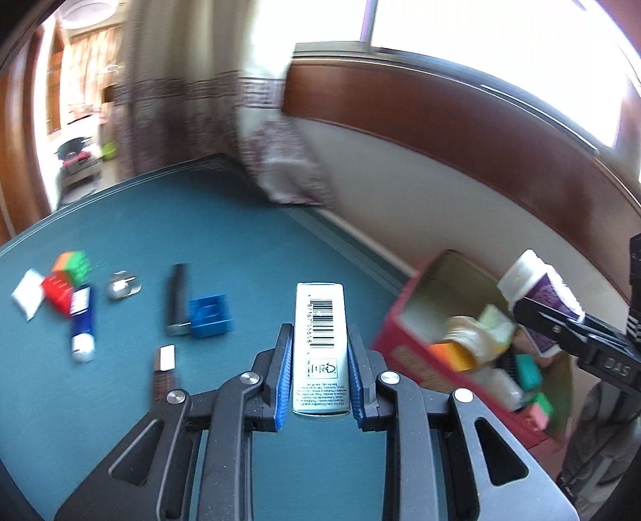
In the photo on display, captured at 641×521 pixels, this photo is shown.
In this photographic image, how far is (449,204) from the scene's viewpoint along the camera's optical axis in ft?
0.951

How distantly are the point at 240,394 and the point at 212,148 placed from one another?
0.626 m

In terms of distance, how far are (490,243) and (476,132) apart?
14.6 cm

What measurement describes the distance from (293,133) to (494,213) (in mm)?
345

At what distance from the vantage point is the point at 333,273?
29.8 cm

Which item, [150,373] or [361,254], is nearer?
[150,373]

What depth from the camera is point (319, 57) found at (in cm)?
30.0

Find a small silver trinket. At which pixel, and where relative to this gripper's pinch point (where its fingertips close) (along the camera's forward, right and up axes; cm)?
[123, 284], offset (7.1, -20.3, 1.7)

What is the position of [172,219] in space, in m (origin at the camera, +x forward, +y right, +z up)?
(0.319, -0.216, 0.072)

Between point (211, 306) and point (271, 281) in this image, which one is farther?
point (271, 281)

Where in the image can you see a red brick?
(57, 291)

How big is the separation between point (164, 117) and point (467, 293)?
2.231 ft

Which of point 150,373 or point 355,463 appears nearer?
point 355,463

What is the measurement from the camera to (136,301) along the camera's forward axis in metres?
0.210

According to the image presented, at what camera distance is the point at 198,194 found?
0.377 metres

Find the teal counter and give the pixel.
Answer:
(208,240)

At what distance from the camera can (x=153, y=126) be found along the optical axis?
0.387 metres

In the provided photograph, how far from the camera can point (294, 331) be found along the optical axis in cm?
10.8

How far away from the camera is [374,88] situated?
270 millimetres

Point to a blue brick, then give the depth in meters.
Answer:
(210,315), 0.204 meters

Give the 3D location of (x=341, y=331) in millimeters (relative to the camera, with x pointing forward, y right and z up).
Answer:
(108, 11, -29)

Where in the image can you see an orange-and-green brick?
(73,264)

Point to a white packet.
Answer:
(27,293)
